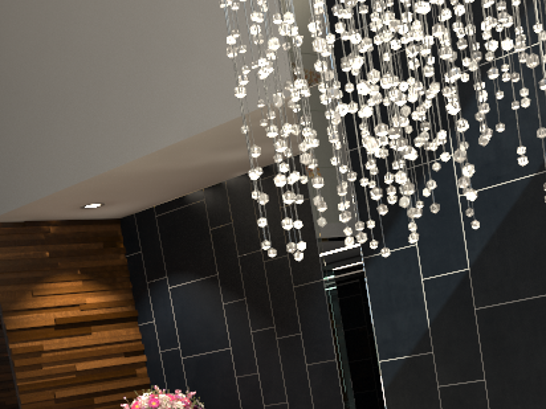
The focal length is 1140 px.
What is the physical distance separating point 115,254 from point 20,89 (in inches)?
68.9

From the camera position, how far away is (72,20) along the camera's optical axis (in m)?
7.99

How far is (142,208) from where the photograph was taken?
9483 mm

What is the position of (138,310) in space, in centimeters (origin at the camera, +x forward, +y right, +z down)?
(964, -111, 85)

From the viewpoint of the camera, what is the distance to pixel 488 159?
19.1 feet

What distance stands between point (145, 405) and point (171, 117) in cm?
222

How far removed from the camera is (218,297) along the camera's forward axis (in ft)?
29.5

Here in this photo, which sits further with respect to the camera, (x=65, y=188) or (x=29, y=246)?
(x=29, y=246)

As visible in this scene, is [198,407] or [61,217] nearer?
[198,407]

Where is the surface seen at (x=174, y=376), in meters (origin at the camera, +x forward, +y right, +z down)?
(9.36, -0.81, 1.36)

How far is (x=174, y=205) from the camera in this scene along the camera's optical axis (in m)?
9.30

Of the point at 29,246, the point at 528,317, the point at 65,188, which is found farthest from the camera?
the point at 29,246

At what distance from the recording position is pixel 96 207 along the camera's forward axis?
29.6 feet

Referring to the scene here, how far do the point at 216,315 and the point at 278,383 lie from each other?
80 cm

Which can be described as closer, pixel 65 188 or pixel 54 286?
pixel 65 188

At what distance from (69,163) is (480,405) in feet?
11.6

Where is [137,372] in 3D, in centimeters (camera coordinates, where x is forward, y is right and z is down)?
(952, -113, 135)

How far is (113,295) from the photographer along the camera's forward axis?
954 cm

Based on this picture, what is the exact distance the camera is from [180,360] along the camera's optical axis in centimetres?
930

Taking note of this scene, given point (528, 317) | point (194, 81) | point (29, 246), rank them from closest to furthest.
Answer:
1. point (528, 317)
2. point (194, 81)
3. point (29, 246)

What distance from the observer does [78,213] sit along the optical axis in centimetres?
920

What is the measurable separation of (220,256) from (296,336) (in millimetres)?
944

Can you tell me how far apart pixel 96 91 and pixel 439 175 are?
274cm
